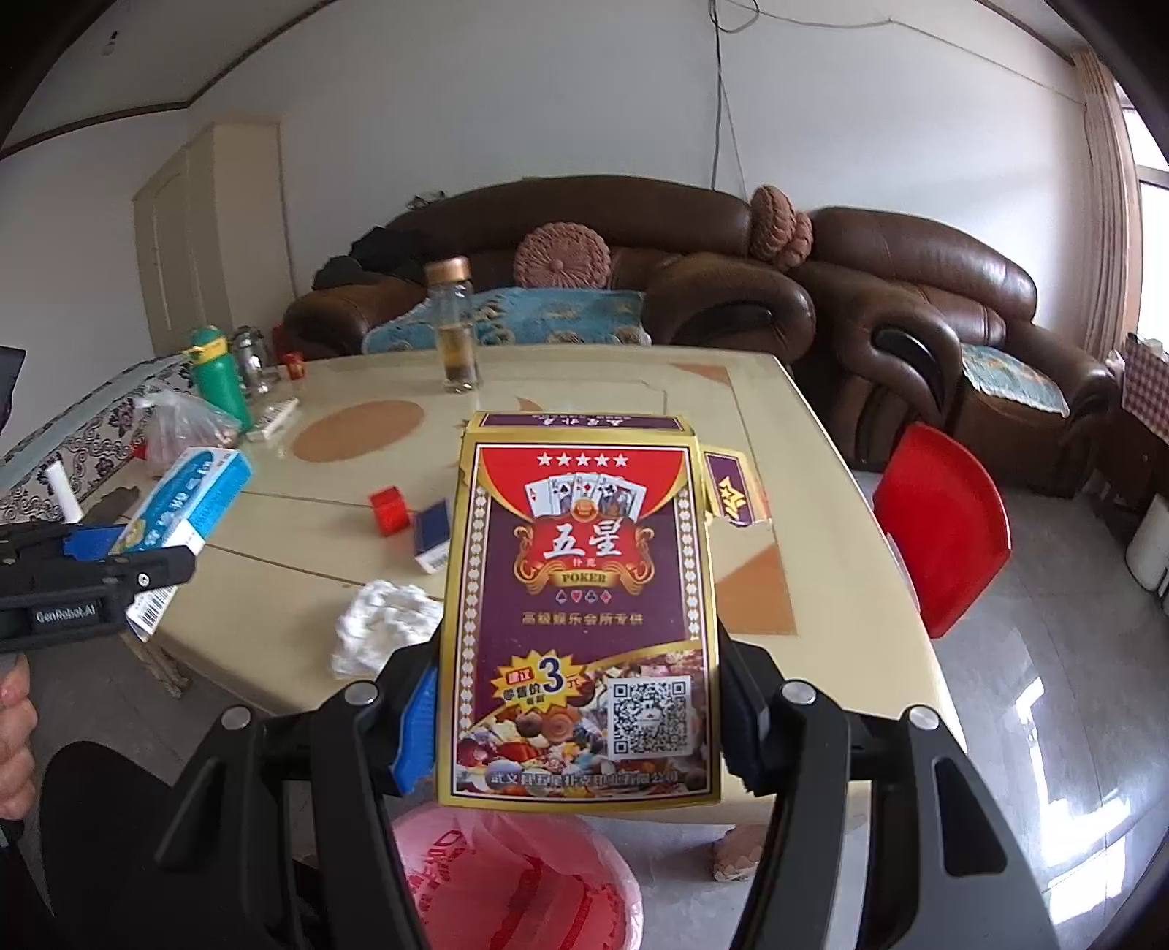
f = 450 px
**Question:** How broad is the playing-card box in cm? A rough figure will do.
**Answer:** Around 6 cm, I'd say.

